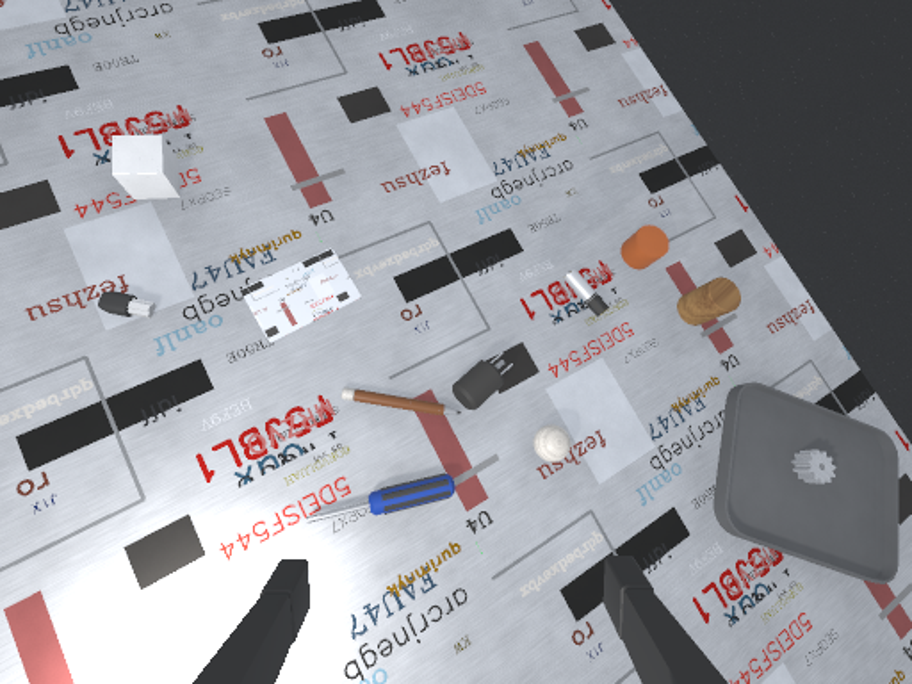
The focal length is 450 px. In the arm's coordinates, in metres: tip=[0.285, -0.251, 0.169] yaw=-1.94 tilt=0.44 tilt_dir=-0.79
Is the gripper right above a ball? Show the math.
Ball: pixel (551, 442)
Spot straight below the gripper: (402, 510)
Offset right in the image ~ 0.117 m
Offset up in the image ~ 0.052 m
Image right, in the arm's axes = (cos(yaw), sin(yaw)) = (cos(-1.94), sin(-1.94)) = (-0.361, -0.933)
Image up, in the arm's axes = (-sin(yaw), cos(yaw)) = (0.933, -0.361)
Move = offset right * image right + offset up * image up = 0.117 * (-0.361, -0.933) + 0.052 * (0.933, -0.361) = (0.006, -0.128) m
New position = tip + move = (0.285, -0.251) + (0.006, -0.128) = (0.291, -0.379) m
Distance to move = sqrt(0.006**2 + (-0.128)**2) = 0.128 m
Lined up (within 0.02 m)? 0.128 >= 0.02, so no
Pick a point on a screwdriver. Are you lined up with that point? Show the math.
Screwdriver: pixel (399, 497)
Spot straight below the gripper: (402, 510)
Offset right in the image ~ -0.004 m
Offset up in the image ~ 0.010 m
Image right, in the arm's axes = (cos(yaw), sin(yaw)) = (cos(-1.94), sin(-1.94)) = (-0.361, -0.933)
Image up, in the arm's axes = (-sin(yaw), cos(yaw)) = (0.933, -0.361)
Move = offset right * image right + offset up * image up = -0.004 * (-0.361, -0.933) + 0.010 * (0.933, -0.361) = (0.011, 0.000) m
New position = tip + move = (0.285, -0.251) + (0.011, 0.000) = (0.296, -0.251) m
Distance to move = sqrt(0.011**2 + 0.000**2) = 0.011 m
Lined up (within 0.02 m)? 0.011 < 0.02, so yes
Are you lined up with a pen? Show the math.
Pen: pixel (396, 401)
Spot straight below the gripper: (402, 510)
Offset right in the image ~ -0.009 m
Offset up in the image ~ 0.086 m
Image right, in the arm's axes = (cos(yaw), sin(yaw)) = (cos(-1.94), sin(-1.94)) = (-0.361, -0.933)
Image up, in the arm's axes = (-sin(yaw), cos(yaw)) = (0.933, -0.361)
Move = offset right * image right + offset up * image up = -0.009 * (-0.361, -0.933) + 0.086 * (0.933, -0.361) = (0.083, -0.023) m
New position = tip + move = (0.285, -0.251) + (0.083, -0.023) = (0.368, -0.274) m
Distance to move = sqrt(0.083**2 + (-0.023)**2) = 0.086 m
Lined up (within 0.02 m)? 0.086 >= 0.02, so no
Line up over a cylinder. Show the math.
Cylinder: pixel (645, 246)
Spot straight below the gripper: (402, 510)
Offset right in the image ~ 0.228 m
Offset up in the image ~ 0.238 m
Image right, in the arm's axes = (cos(yaw), sin(yaw)) = (cos(-1.94), sin(-1.94)) = (-0.361, -0.933)
Image up, in the arm's axes = (-sin(yaw), cos(yaw)) = (0.933, -0.361)
Move = offset right * image right + offset up * image up = 0.228 * (-0.361, -0.933) + 0.238 * (0.933, -0.361) = (0.140, -0.299) m
New position = tip + move = (0.285, -0.251) + (0.140, -0.299) = (0.425, -0.550) m
Distance to move = sqrt(0.140**2 + (-0.299)**2) = 0.330 m
Already lined up (within 0.02 m)? 0.330 >= 0.02, so no
